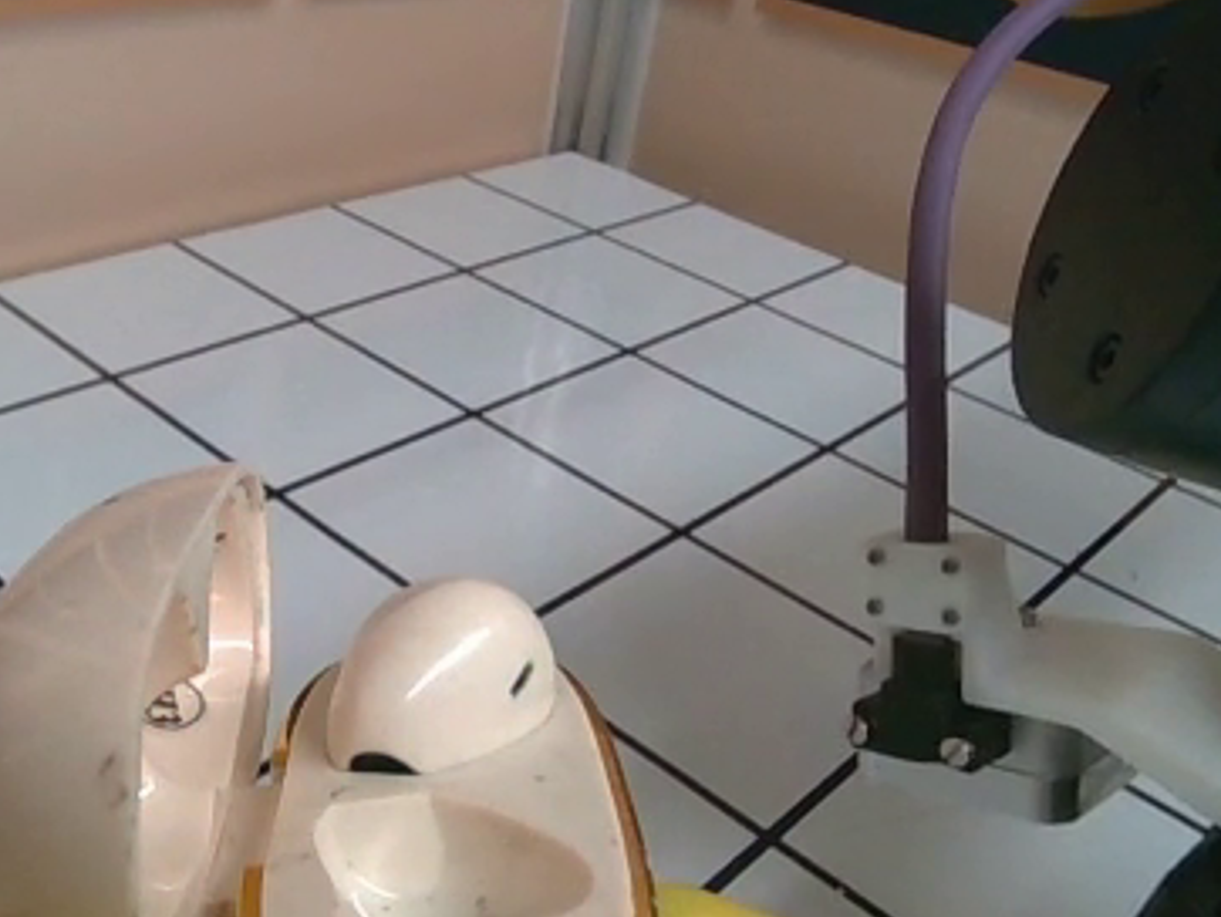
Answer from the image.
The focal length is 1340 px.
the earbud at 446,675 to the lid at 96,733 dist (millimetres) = 29
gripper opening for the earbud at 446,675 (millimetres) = 15
